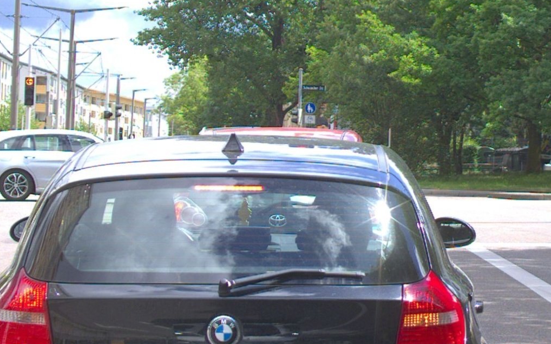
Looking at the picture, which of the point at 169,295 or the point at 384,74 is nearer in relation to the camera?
the point at 169,295

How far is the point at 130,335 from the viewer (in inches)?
211

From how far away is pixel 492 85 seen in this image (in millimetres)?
67029

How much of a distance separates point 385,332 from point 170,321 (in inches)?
24.1

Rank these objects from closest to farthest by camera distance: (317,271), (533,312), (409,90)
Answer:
(317,271), (533,312), (409,90)

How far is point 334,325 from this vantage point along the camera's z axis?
5.37 metres

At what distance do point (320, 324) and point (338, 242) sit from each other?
1.36 m

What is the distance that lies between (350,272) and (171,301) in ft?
2.70

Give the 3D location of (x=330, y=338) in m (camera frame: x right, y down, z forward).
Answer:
(0.16, 0.47, 5.32)

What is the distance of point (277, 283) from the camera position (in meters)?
5.38

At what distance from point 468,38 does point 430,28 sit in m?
12.5

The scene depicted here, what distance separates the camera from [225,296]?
17.7ft

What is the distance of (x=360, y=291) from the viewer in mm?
5348

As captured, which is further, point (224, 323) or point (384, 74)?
point (384, 74)

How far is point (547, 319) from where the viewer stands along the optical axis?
14459mm

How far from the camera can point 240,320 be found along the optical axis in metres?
5.26

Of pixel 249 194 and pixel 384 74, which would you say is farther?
pixel 384 74

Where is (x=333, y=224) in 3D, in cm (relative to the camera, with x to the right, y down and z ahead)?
(21, 19, 676)

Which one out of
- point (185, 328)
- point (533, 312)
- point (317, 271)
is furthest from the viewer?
point (533, 312)

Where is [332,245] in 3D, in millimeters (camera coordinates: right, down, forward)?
(209, 268, 6826)

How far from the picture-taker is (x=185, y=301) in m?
5.30

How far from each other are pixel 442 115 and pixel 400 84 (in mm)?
3196

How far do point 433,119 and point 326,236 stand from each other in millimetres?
63720
